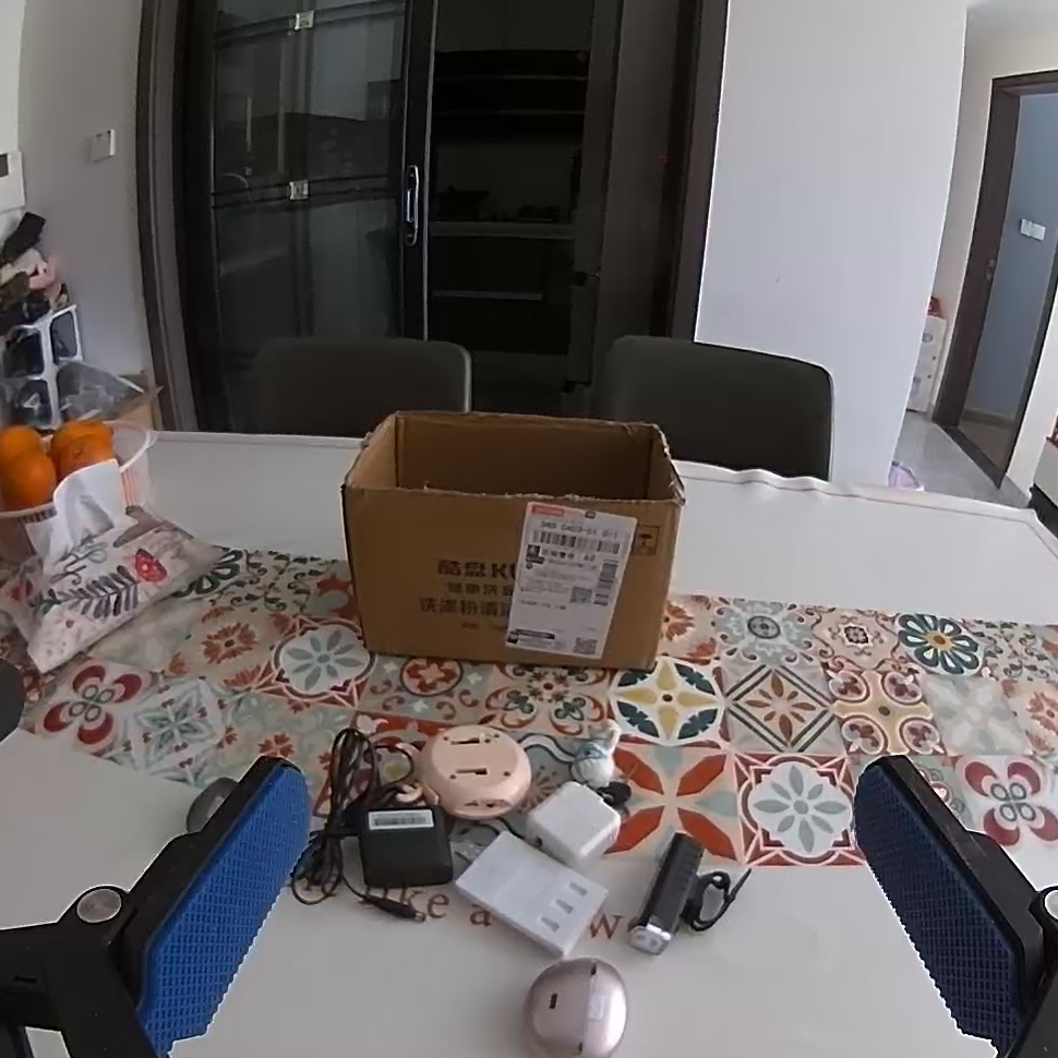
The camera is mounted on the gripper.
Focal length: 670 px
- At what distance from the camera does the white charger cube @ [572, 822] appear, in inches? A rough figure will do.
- roughly 15 inches
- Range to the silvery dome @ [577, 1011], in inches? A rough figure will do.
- roughly 11 inches
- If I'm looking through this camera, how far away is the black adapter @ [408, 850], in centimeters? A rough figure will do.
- roughly 35 centimeters
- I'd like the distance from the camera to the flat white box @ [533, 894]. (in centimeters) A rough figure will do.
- roughly 35 centimeters
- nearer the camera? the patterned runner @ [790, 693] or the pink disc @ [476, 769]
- the pink disc
